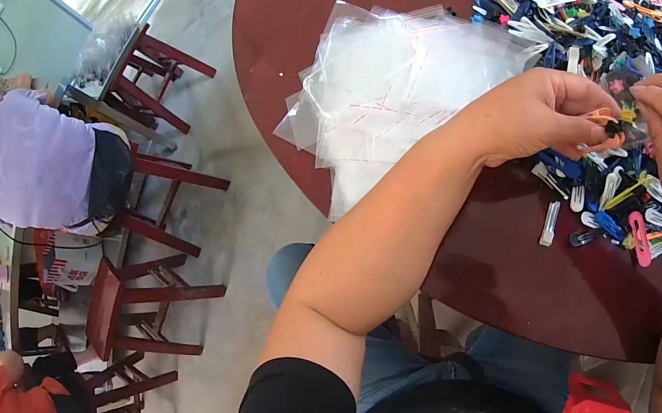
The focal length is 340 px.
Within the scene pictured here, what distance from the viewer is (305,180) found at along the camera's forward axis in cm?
37.7

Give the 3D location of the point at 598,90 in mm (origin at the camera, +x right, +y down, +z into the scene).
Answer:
(204, -100, 199)

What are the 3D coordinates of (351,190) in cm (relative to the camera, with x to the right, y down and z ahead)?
(2.0, -1.6, 34.8)

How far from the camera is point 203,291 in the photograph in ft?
4.130

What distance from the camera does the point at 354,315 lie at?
28.2cm

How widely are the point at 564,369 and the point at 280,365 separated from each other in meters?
0.490

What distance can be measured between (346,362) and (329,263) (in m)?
0.089

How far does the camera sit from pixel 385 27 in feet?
1.220

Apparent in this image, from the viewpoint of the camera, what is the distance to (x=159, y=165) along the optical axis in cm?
134.8

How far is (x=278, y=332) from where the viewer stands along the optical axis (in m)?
0.286

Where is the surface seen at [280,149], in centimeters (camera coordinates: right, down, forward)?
(-6.0, -6.6, 39.6)

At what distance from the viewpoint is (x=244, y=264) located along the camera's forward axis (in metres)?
1.355

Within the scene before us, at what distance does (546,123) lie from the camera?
0.201 meters

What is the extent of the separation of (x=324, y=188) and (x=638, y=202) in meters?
0.332

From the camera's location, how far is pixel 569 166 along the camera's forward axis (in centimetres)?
26.0

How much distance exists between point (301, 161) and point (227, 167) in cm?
122.7
